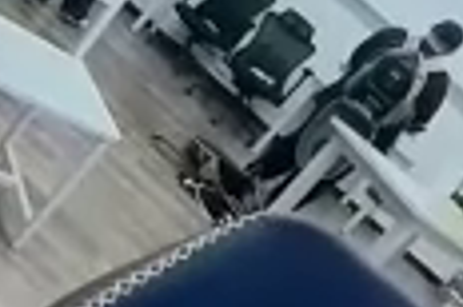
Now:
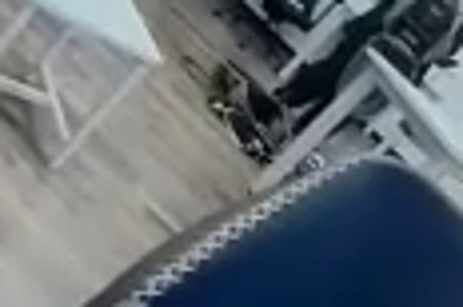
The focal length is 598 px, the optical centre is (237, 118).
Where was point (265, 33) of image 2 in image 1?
[237, 109]
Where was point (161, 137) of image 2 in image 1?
[129, 213]
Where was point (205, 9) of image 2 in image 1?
[177, 88]
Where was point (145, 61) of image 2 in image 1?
[106, 139]
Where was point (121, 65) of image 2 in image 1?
[84, 143]
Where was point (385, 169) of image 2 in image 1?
[284, 226]
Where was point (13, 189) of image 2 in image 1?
out of view
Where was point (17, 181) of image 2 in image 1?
out of view
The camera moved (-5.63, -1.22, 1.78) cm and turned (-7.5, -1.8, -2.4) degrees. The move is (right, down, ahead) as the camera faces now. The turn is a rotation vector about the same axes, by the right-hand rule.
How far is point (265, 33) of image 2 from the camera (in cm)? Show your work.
Match in image 1: (237, 109)
Lens distortion: small
Corrected for the turn = (237, 109) rotated by (7.5, 1.8, 2.4) degrees = (258, 30)
Parallax in x = 258 − 265 = -7 px, too small to triangulate
Depth by eye ≈ 483.6 cm
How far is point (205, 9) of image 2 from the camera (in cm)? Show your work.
Match in image 1: (177, 88)
Lens distortion: small
Corrected for the turn = (177, 88) rotated by (7.5, 1.8, 2.4) degrees = (198, 7)
Parallax in x = 198 − 205 = -7 px, too small to triangulate
Depth by eye ≈ 437.4 cm
